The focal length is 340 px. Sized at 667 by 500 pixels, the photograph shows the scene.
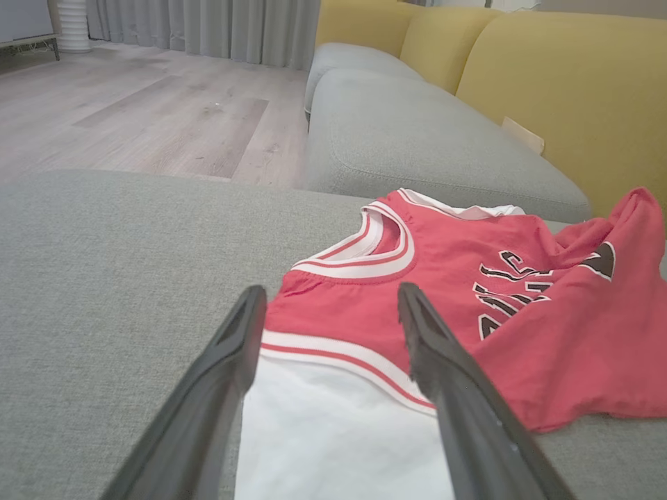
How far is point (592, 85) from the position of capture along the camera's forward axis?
77.8cm

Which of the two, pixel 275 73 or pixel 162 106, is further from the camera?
pixel 275 73

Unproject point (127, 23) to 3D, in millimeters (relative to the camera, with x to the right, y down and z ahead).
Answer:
(-1894, -2091, 3089)

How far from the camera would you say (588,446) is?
0.183 m

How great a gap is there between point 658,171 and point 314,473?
2.596 ft

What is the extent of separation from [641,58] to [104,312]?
0.992 m

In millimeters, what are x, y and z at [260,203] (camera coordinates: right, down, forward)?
(-78, -50, 365)

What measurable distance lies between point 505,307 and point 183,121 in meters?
1.763

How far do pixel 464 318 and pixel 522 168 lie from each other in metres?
0.582

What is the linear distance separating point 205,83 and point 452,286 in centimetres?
258.2

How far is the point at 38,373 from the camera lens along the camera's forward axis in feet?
0.560

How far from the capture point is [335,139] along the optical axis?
0.697m

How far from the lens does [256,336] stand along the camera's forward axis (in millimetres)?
89

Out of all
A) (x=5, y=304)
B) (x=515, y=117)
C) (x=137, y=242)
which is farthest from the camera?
(x=515, y=117)

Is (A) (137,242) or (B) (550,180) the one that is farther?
(B) (550,180)

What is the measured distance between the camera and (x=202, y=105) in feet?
6.244

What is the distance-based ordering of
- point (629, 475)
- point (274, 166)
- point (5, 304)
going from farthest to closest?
point (274, 166)
point (5, 304)
point (629, 475)

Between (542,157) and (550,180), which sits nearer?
(550,180)

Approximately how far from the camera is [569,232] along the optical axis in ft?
1.130

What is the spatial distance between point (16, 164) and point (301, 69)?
2.842 m

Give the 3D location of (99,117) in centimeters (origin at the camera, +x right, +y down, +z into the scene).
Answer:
(-105.3, -59.7, 151.0)

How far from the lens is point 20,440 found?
14.4 cm

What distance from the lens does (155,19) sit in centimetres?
308.7
